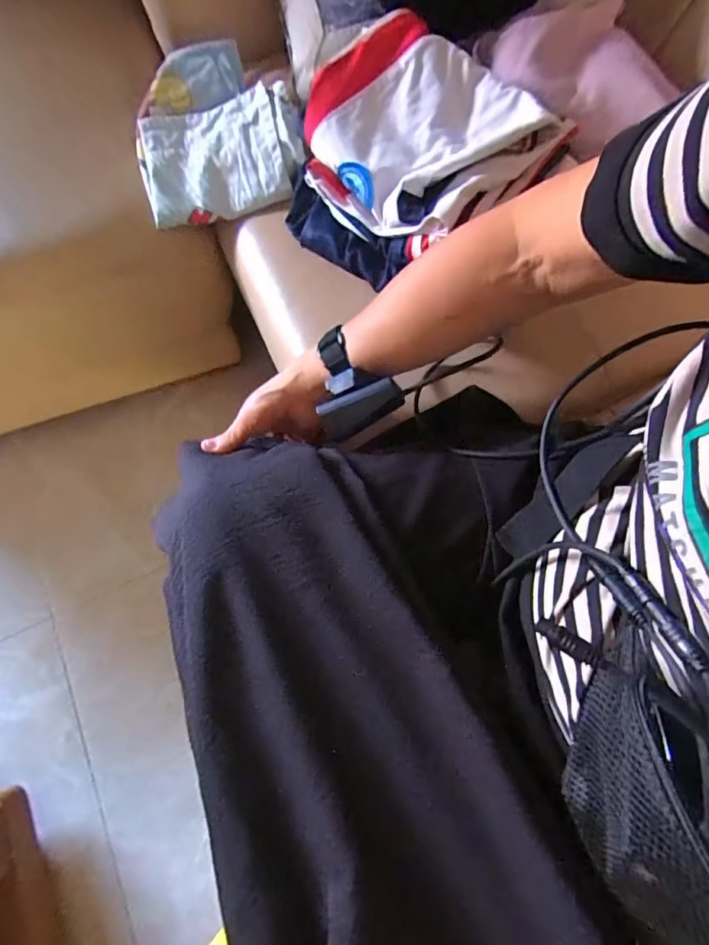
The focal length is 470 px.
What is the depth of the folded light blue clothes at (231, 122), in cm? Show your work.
Endpoints: (214, 40), (214, 222)
Actual size: about 21.5 cm
Size in the image = 222 - 40 = 182 px
Distance = focal length * actual size / size in the image = 470 * 21.5 / 182 = 55.5 cm
